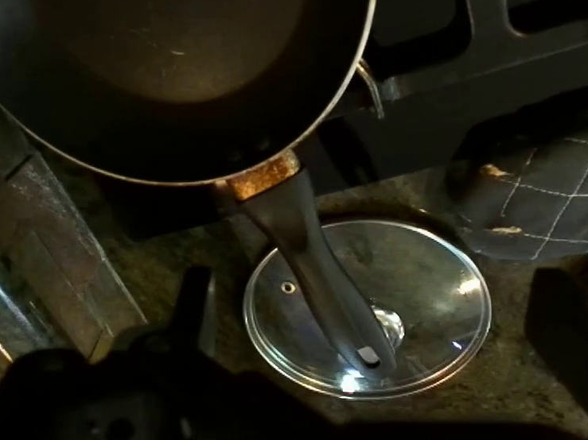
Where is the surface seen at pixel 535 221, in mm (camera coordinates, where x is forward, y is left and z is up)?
(378, -151, -1)

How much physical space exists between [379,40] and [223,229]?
179 mm

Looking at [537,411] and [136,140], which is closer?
[136,140]

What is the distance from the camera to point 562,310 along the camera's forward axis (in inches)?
5.72

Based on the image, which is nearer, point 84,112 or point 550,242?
point 84,112

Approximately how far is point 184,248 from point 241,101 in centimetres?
17.5

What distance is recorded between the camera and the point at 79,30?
0.31m

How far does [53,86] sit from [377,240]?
0.25m

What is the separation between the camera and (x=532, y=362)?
501mm

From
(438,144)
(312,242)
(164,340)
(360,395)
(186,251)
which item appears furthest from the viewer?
(360,395)

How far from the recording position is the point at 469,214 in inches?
15.10

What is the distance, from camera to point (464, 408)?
53.9cm

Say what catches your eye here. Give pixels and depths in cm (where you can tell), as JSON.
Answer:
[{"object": "pan", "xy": [175, 57], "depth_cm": 31.4}, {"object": "glass lid", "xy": [428, 272]}]

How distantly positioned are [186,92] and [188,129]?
0.02 m

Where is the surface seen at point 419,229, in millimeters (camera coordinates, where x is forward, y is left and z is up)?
(418, -88, -7)

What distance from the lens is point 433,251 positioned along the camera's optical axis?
437 millimetres

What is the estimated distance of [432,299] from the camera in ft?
1.53

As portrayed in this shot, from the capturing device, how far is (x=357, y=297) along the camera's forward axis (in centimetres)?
32.7
